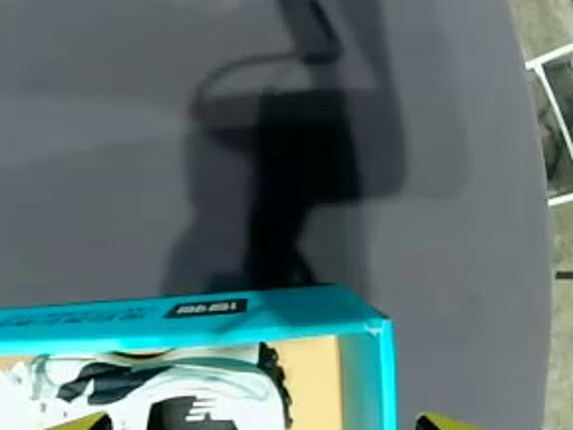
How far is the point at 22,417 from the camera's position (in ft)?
0.879

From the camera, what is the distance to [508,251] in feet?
1.243

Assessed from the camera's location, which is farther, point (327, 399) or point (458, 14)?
point (458, 14)

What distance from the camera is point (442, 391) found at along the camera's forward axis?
0.369 meters

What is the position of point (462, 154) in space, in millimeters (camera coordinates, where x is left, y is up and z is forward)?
(-169, 61, 379)

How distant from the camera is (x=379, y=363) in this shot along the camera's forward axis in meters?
0.230

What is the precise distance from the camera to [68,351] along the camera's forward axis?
0.708ft

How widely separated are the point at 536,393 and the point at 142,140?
0.484 metres

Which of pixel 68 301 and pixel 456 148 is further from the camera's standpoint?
pixel 456 148

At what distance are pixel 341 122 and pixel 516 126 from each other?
0.622ft

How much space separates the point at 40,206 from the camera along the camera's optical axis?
1.154 ft

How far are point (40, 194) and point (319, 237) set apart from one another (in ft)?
0.871

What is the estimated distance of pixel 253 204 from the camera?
364 millimetres

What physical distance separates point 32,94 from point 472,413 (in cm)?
55.4

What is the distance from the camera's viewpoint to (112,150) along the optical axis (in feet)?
1.176

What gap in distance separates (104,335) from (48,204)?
0.188m

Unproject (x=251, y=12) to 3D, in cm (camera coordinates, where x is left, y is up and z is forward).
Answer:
(3.1, 19.6, 37.2)

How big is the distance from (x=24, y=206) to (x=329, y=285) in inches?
11.75

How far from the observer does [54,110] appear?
356mm

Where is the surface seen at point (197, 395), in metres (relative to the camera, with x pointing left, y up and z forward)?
(0.062, -0.126, 0.272)
